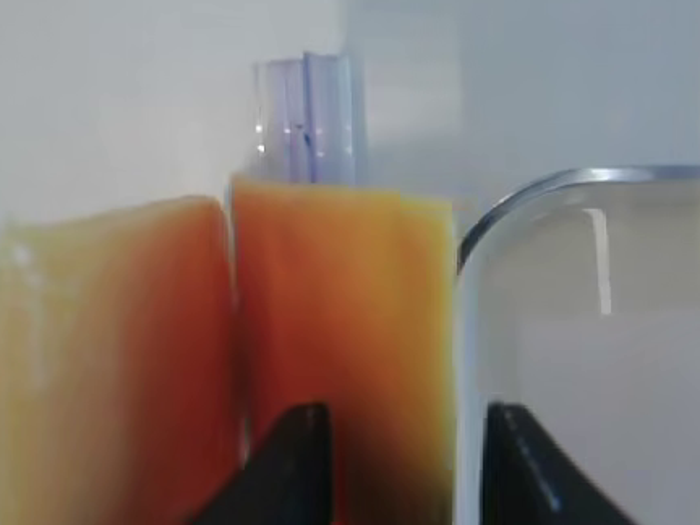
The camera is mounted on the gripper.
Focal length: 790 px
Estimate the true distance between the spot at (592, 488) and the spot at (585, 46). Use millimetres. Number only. 105
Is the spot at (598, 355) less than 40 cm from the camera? Yes.
